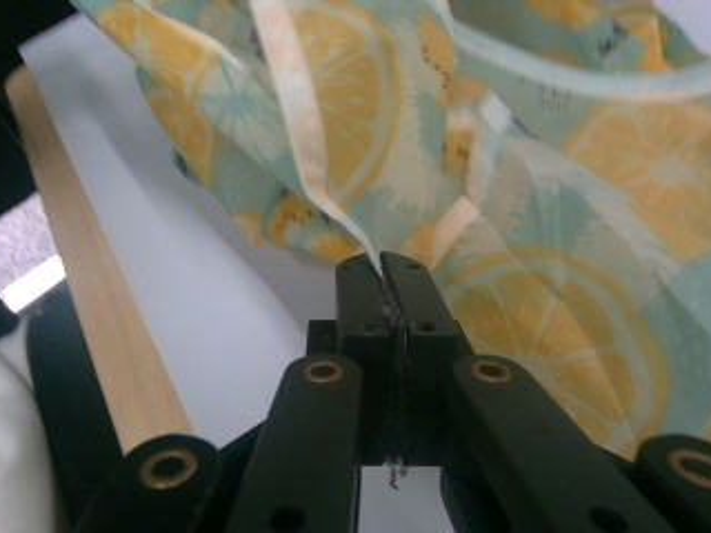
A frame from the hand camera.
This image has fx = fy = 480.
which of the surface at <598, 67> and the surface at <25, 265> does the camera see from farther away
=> The surface at <25, 265>.
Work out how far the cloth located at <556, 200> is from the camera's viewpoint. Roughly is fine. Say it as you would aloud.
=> Seventeen centimetres.
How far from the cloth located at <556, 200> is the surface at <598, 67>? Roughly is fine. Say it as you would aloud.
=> Six centimetres.
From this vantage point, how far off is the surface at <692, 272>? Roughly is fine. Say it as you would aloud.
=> Fifteen centimetres.
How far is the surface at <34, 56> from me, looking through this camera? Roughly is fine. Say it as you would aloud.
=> Thirty-six centimetres.
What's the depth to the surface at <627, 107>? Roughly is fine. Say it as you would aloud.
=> Nineteen centimetres.
